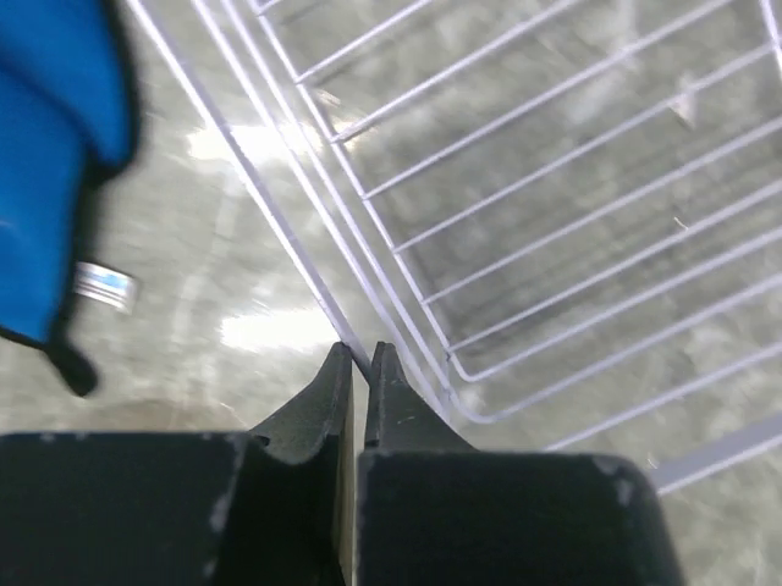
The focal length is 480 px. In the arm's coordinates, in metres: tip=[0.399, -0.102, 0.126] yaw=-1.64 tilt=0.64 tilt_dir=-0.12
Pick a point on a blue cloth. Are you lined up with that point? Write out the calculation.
Blue cloth: at (69, 109)
Where the gripper would land, going straight down: (373, 279)
Error right in the picture ≈ -0.143 m
Error up in the picture ≈ 0.085 m
Picture right, in the arm's axes = (cos(yaw), sin(yaw)) = (cos(-1.64), sin(-1.64)) = (-0.069, -0.998)
Picture up, in the arm's axes = (-sin(yaw), cos(yaw)) = (0.998, -0.069)
Move = error right × picture right + error up × picture up = -0.143 × (-0.069, -0.998) + 0.085 × (0.998, -0.069) = (0.095, 0.137) m
New position = tip + move = (0.399, -0.102) + (0.095, 0.137) = (0.494, 0.035) m
Distance to move = √(0.095² + 0.137²) = 0.167 m
Lined up (within 0.02 m)? 0.167 ≥ 0.02, so no
